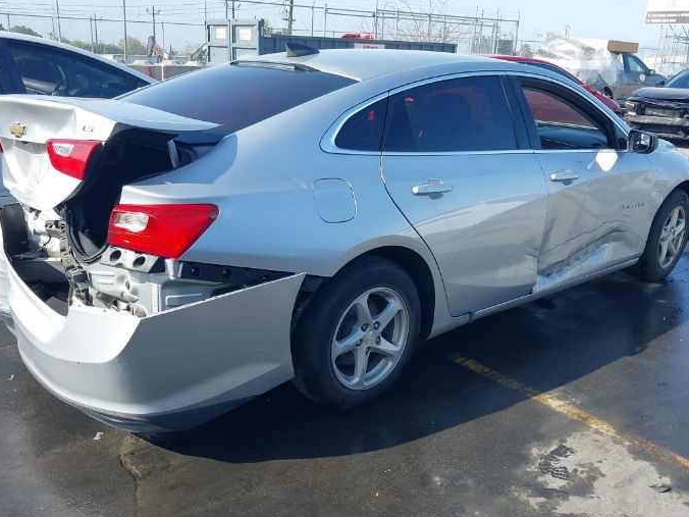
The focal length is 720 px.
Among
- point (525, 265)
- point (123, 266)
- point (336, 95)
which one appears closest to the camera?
point (123, 266)

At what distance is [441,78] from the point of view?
3.81m

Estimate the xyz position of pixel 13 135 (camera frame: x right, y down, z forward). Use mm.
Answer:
(-1438, -536, 3140)

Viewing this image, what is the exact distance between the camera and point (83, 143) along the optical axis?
272 cm

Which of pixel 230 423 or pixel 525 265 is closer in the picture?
pixel 230 423

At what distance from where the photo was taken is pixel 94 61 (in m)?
6.48

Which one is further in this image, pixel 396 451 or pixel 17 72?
pixel 17 72

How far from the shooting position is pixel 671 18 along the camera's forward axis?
2407 inches

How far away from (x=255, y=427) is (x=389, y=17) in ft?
66.0

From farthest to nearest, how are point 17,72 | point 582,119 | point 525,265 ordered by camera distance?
point 17,72 → point 582,119 → point 525,265

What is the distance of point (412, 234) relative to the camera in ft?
11.1

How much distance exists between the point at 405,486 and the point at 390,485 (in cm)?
6

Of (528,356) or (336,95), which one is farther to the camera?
(528,356)

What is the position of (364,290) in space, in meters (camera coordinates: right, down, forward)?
(0.09, 0.14, 3.27)

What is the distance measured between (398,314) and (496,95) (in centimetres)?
144

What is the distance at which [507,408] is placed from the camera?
11.9 feet

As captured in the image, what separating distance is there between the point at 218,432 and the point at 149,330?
0.92 meters

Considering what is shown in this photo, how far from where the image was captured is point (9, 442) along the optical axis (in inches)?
129

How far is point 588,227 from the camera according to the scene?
450cm

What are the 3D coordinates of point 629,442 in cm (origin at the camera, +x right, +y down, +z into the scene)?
(134, 86, 336)

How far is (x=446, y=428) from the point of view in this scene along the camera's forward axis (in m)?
3.43

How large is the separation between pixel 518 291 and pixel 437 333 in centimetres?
62

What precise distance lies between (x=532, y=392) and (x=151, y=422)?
202 centimetres
